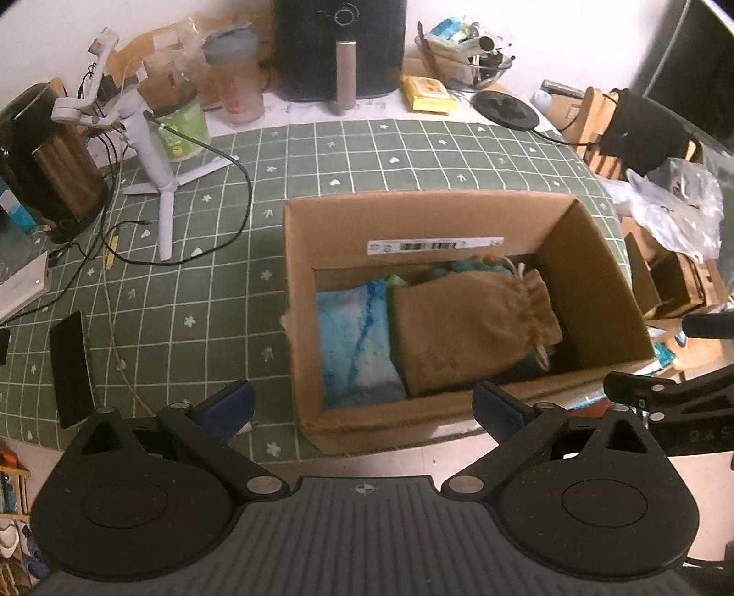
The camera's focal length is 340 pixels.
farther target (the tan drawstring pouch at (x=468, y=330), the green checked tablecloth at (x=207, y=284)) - The green checked tablecloth.
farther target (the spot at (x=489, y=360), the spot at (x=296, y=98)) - The spot at (x=296, y=98).
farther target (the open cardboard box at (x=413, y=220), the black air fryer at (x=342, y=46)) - The black air fryer.
